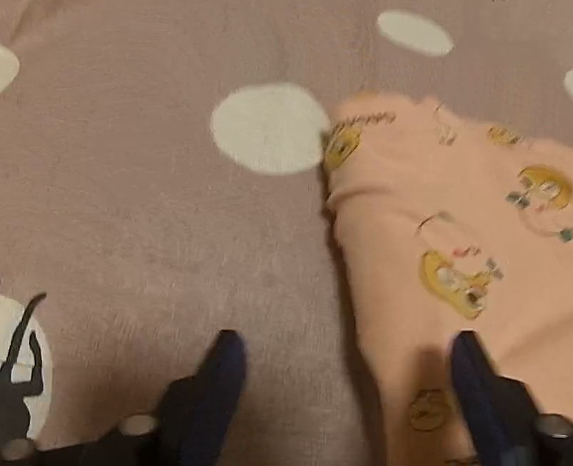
**Question:** Tell me whether the spot at (473,39) is closer to the camera than the spot at (41,282). Write 1 for yes and 0 for no.
**Answer:** 0

**Question:** How much is the distance from the spot at (473,39) to the spot at (127,237)? Answer in a sentence.
**Answer:** My estimate is 33.6 cm.

**Question:** Give the 3D distance separating the spot at (41,282) and the spot at (517,300). Tell me briefly.
**Answer:** About 19.4 cm, straight-line.

**Question:** Ranking the spot at (544,419) and the spot at (371,143) by distance from the camera, which comes out farther? Tell me briefly.
**Answer:** the spot at (371,143)

**Question:** Does the gap between the lens and the spot at (517,300) exceed 9 cm? Write 1 for yes and 0 for no.
**Answer:** 1

**Question:** What's the z-distance of the spot at (505,182) from the camera? Tell me briefly.
**Answer:** Maybe 20.0 cm.

**Question:** From the camera, how far is the spot at (127,237)? Answer in a sentence.
**Answer:** It's roughly 17.7 cm from the lens.

